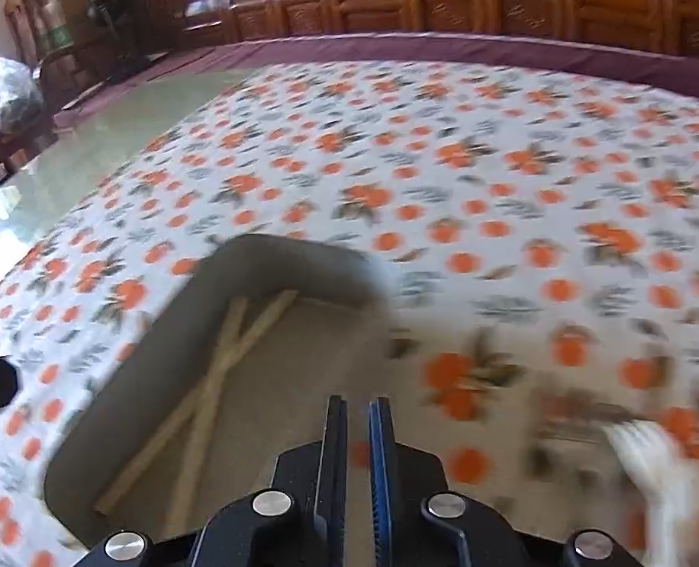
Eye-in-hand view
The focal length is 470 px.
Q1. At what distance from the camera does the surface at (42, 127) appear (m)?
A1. 1.491

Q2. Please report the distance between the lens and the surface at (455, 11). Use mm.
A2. 1120

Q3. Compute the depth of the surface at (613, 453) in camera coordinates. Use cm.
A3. 19.2

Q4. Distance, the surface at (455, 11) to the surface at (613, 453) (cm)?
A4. 126.0

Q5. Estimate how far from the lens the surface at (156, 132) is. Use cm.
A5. 63.9

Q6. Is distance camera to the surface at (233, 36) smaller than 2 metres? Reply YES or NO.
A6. YES

